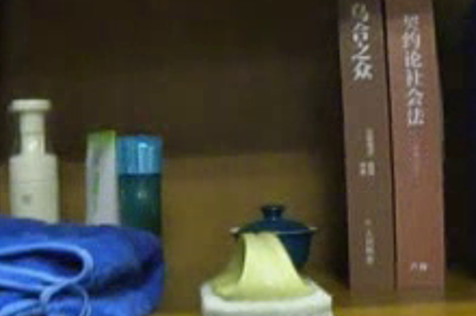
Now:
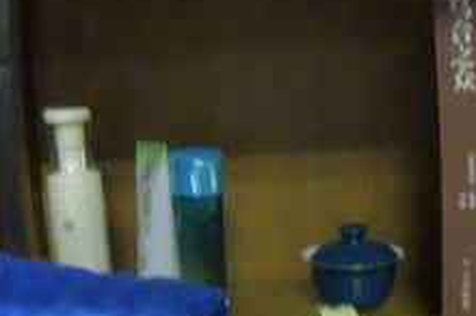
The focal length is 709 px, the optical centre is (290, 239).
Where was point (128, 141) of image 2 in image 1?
[81, 136]
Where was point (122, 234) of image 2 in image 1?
[71, 211]
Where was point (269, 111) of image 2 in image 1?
[201, 117]
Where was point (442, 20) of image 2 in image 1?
[344, 24]
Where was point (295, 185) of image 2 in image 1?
[223, 181]
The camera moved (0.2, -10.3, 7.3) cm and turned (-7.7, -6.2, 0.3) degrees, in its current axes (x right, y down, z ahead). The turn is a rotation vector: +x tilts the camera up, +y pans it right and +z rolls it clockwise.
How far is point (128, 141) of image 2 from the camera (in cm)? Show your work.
Same point in image 1: (81, 136)
Lens distortion: too large to triangulate
Depth by eye ≈ 60.8 cm
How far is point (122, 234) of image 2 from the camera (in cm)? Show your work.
Same point in image 1: (71, 211)
Lens distortion: too large to triangulate
Depth by eye ≈ 62.8 cm
